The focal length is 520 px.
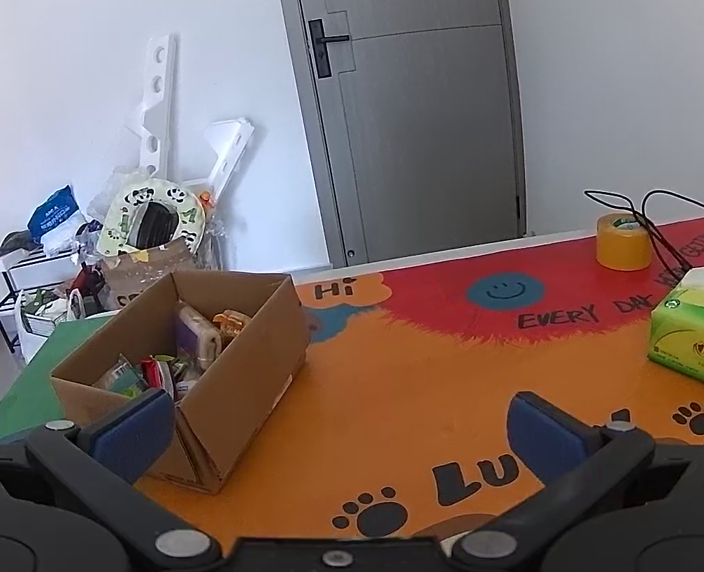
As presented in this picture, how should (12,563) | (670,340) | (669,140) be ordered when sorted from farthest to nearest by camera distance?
(669,140) > (670,340) > (12,563)

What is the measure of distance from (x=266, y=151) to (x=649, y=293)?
5.698ft

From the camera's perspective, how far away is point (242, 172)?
6.807 ft

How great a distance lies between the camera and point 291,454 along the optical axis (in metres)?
0.430

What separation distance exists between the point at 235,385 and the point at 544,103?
170.6 cm

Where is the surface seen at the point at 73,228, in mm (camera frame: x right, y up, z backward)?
(-1199, 244, -2024)

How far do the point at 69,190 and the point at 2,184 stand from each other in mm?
386

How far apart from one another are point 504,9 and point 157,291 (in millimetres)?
1889

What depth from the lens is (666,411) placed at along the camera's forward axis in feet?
1.269

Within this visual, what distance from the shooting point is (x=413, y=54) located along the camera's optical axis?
6.252 ft

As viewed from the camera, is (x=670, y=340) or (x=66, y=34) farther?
(x=66, y=34)

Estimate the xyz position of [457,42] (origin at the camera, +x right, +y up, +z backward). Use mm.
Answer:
(424, 960, -1889)

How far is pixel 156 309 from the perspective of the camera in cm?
53.7

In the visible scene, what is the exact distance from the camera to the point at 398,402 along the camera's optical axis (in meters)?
0.472

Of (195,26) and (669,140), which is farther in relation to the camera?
(195,26)

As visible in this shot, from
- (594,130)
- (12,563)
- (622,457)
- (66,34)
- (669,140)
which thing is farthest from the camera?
(66,34)

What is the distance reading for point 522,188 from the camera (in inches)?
85.11

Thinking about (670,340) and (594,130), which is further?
(594,130)

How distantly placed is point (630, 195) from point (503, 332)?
964 millimetres

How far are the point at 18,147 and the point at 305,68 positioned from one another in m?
1.332

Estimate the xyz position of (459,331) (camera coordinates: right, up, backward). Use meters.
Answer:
(0.117, -0.049, -0.559)

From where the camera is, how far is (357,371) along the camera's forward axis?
525 millimetres

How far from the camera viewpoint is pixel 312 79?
1.927 meters
